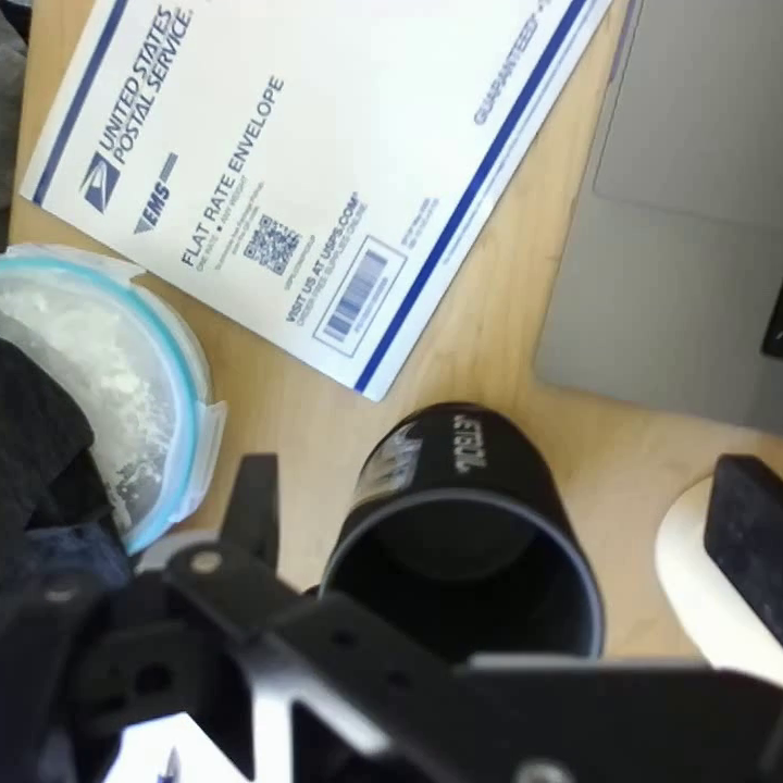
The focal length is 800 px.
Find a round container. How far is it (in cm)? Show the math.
Pixel: (97, 330)
Endpoints: (9, 251), (202, 495)
Span in pixels = √((202 − 9)² + (495 − 251)²) = 311 px
Actual span ≈ 15.1 cm
Distance = focal length × actual span / span in pixels = 800 × 15.1 / 311 = 38.8 cm
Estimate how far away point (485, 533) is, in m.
0.45
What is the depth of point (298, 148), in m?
0.43
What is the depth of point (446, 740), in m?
0.07
